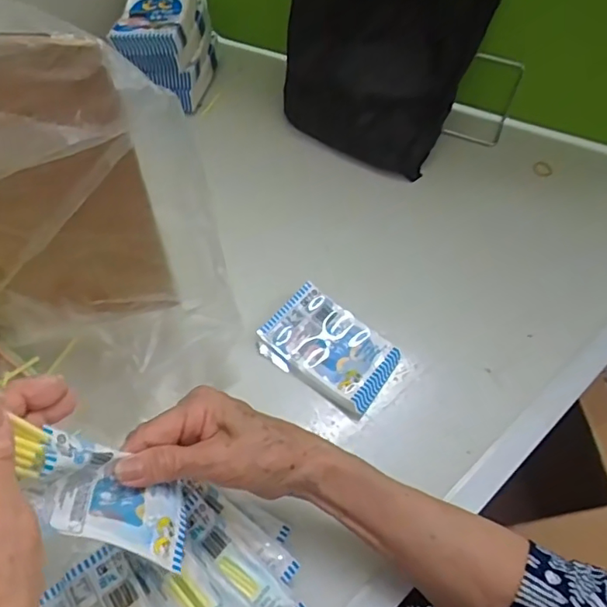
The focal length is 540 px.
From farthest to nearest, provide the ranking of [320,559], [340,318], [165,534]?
1. [340,318]
2. [320,559]
3. [165,534]

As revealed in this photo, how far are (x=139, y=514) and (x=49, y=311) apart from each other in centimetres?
18.9

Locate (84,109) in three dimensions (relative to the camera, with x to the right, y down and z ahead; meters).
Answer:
(-0.108, -0.096, 0.269)

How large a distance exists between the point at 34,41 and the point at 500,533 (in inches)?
15.06

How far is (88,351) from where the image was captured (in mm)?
436

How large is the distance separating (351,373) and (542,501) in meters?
0.75

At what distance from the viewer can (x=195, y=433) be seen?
1.065 feet

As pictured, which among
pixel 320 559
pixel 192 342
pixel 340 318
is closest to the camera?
pixel 320 559

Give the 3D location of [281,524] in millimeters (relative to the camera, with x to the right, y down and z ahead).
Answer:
(-16, 158, 388)

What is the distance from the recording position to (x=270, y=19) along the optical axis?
0.61 m

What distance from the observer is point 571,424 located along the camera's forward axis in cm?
86.2

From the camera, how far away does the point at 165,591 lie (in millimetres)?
347

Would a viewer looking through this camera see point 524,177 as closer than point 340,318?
No

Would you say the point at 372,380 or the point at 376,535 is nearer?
the point at 376,535

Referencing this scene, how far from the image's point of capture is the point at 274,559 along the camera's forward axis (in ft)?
1.19

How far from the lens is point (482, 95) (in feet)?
2.12

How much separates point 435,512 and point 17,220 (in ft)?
1.06

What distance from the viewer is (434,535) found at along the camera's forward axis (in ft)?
1.10

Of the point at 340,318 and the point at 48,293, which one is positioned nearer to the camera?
the point at 48,293

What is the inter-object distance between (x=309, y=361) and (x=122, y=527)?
0.21 metres

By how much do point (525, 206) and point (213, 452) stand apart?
0.52m

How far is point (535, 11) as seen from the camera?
2.166ft

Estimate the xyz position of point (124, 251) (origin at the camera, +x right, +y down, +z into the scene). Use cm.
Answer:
(-12.4, -3.6, 37.7)
